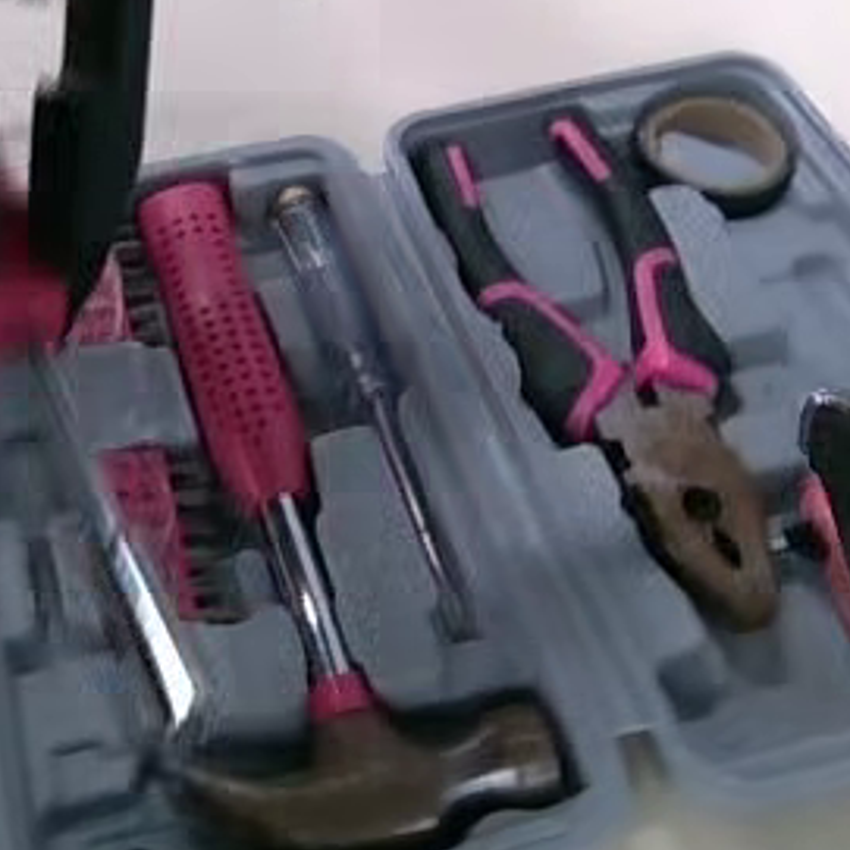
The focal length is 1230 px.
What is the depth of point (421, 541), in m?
0.261
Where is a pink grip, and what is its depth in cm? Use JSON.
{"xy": [233, 371], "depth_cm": 28.8}
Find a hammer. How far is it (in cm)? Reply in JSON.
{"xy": [381, 788], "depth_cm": 22.4}
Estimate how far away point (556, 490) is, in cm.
26.4
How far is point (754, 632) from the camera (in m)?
0.245
